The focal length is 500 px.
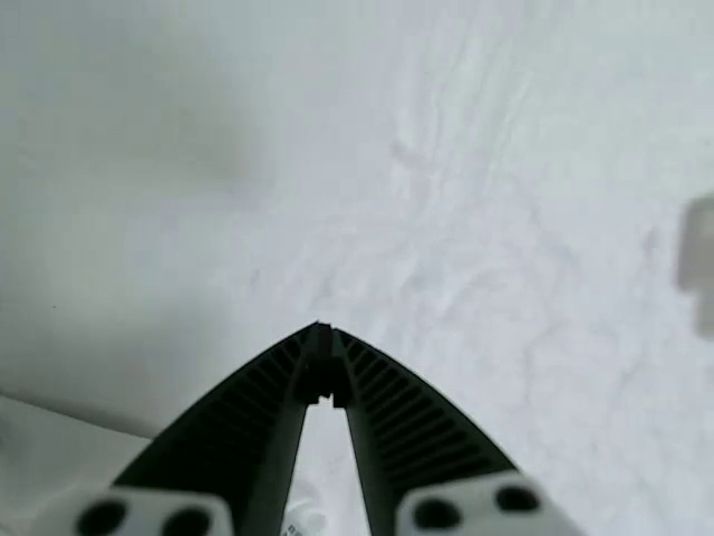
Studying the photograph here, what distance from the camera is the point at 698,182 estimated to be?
0.156 meters

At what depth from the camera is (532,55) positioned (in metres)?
0.147

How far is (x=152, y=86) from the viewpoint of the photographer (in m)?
0.153

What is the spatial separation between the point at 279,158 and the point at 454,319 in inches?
3.10

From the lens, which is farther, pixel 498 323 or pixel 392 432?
pixel 498 323

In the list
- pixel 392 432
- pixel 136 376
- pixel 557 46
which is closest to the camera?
pixel 392 432

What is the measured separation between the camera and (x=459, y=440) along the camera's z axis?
91 millimetres

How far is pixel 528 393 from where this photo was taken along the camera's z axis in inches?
7.03

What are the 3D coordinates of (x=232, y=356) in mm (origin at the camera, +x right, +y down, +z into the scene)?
(-44, 31, 178)

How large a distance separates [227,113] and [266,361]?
82mm

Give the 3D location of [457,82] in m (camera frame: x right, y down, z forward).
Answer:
(0.030, -0.055, 0.150)

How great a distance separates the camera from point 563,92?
0.491 feet

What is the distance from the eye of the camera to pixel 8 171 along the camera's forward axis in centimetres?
16.2

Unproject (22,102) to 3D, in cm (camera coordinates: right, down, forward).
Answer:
(-10.3, -5.1, 15.6)

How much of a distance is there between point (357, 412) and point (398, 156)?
0.085 metres

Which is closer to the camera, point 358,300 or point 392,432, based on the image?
point 392,432

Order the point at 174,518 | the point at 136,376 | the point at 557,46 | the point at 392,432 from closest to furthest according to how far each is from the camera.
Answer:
the point at 174,518, the point at 392,432, the point at 557,46, the point at 136,376

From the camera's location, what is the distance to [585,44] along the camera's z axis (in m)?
0.146

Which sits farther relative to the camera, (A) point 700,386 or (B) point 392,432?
(A) point 700,386

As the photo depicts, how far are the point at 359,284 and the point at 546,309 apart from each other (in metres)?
0.063

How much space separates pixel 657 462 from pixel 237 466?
16.9cm

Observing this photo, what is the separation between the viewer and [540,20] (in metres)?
0.144

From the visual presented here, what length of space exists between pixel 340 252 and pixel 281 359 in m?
0.057
